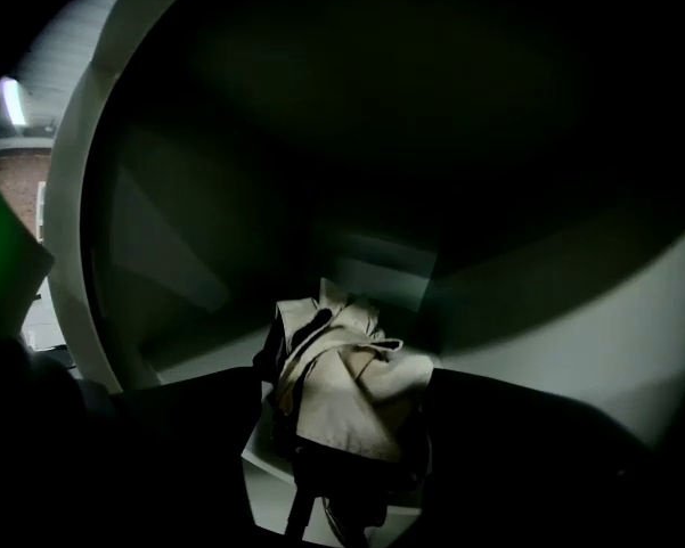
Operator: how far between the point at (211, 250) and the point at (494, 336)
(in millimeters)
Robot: Roughly 301 mm.
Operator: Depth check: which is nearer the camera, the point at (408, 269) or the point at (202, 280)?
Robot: The point at (202, 280) is nearer.
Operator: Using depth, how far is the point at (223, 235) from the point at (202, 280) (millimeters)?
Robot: They're about 63 mm apart.
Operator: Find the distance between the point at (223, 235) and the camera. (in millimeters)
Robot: That's 192 mm.
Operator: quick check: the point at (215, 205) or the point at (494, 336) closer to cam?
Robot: Pretty sure it's the point at (494, 336).
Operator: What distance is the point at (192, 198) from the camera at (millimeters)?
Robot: It's roughly 140 mm from the lens.
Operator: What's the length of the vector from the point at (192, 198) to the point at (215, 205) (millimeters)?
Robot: I get 33 mm.
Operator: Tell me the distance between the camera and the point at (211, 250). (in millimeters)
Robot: Approximately 179 mm.
